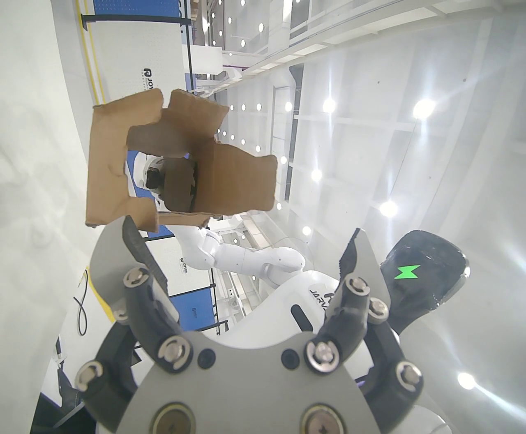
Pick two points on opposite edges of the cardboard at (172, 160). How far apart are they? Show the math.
Real span ≈ 11.3 cm
Edges: (89, 156), (276, 166)
Apparent span = √((276 − 89)² + (166 − 156)²) = 187 px
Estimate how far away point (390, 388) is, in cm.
5.5
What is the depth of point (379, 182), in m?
4.00
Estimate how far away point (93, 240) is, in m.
0.53
